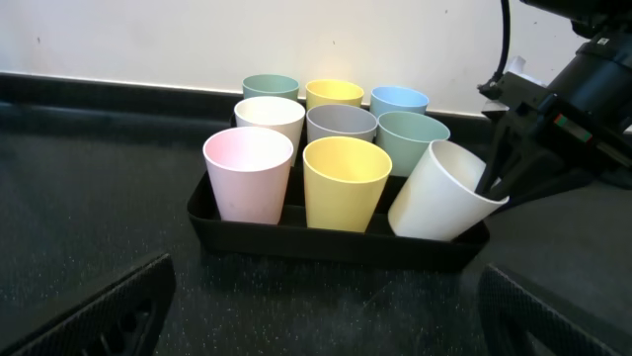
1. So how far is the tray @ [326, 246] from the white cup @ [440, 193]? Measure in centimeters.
10.4 centimeters
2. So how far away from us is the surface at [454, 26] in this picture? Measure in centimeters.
42.5 centimeters
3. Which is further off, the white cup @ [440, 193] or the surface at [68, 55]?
the surface at [68, 55]
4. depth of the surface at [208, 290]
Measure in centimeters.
25.6 centimeters
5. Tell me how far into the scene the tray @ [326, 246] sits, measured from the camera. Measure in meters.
0.277 meters
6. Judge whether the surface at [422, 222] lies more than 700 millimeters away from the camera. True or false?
false
